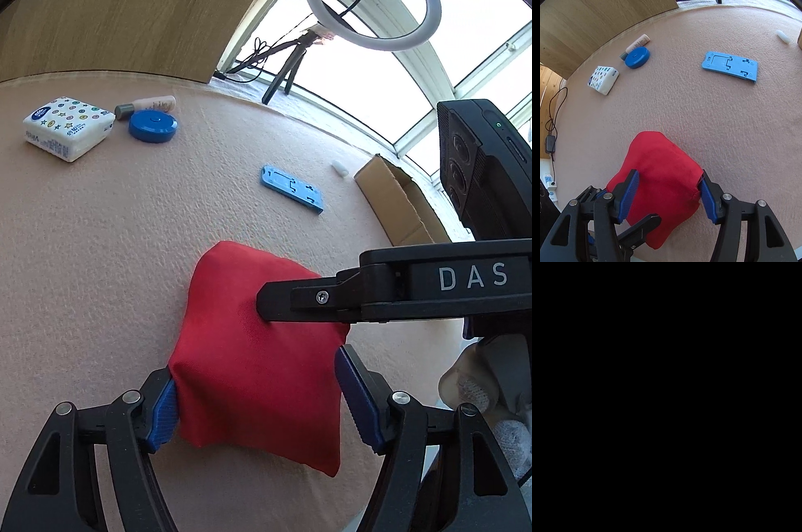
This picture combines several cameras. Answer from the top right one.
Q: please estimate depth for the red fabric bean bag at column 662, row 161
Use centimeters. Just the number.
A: 11
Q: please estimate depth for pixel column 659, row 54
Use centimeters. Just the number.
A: 19
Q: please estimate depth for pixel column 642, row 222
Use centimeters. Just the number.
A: 8
